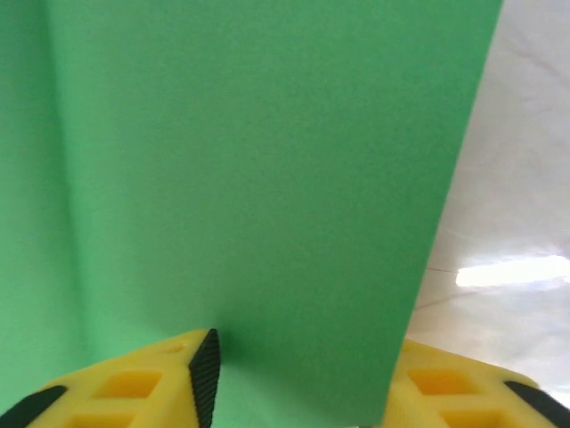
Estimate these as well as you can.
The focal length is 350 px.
Up or down from the gripper's aim in the wrist cam: how far to the green sheet near <258, 151>?

Up by 0.048 m.

Approach-axis distance from fingertips to the green sheet near <258, 151>, please.

0.020 m.

